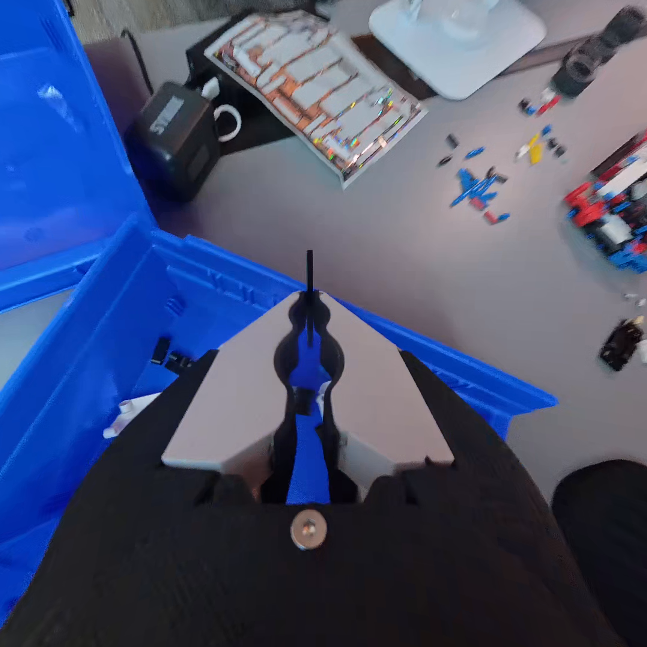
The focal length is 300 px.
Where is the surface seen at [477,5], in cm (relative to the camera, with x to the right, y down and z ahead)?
(20.9, -43.5, 42.0)

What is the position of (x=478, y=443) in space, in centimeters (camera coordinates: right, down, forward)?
(3.5, 2.7, 7.0)

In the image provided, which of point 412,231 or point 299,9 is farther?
point 299,9

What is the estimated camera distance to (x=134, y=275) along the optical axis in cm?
19.0

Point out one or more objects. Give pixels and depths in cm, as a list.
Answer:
- thin black plastic axle rod (309, 274): 15.0 cm
- blue plastic bin (68, 372): 16.8 cm

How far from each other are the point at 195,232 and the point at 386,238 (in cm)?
19.1

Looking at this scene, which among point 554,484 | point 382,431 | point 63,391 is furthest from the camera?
point 554,484

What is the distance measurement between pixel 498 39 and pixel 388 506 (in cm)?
59.5

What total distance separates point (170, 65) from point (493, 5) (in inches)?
17.46

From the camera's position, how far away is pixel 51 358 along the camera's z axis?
15.5 cm

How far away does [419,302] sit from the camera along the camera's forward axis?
30.6 cm

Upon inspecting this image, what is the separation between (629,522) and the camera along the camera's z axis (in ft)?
0.88

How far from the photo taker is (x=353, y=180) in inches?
12.94

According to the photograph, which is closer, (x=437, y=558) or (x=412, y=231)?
(x=437, y=558)

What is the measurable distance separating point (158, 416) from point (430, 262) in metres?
0.30

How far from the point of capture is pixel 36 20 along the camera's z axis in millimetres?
276

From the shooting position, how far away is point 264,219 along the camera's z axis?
299 mm

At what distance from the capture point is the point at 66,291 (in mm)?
249
